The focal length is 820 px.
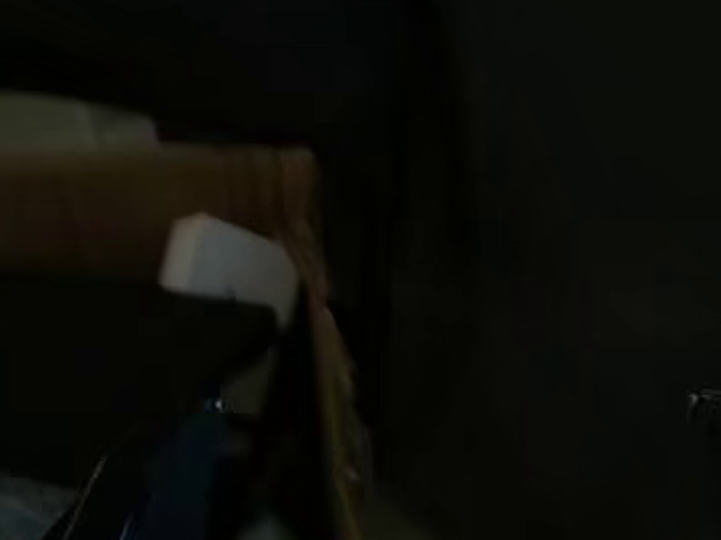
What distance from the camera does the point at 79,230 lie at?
483 mm

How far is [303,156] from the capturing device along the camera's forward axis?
46.2cm

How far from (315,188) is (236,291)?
0.235ft

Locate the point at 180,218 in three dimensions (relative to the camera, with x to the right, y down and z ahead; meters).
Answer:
(-0.105, -0.030, 0.485)

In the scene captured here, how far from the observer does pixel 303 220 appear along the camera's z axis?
0.46m

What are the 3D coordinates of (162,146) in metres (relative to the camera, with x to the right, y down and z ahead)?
(-0.112, -0.070, 0.470)

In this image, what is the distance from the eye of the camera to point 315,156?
47.4 cm

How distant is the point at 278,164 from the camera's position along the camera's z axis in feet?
1.54

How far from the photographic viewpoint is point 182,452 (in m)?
0.09

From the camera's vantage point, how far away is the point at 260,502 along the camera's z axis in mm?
387

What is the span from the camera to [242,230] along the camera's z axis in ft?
1.51

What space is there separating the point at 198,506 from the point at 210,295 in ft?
1.15

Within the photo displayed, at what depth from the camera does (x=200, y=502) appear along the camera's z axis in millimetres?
98

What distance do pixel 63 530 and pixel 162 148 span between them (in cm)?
40.8

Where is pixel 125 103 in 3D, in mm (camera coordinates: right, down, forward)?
(-139, -99, 496)
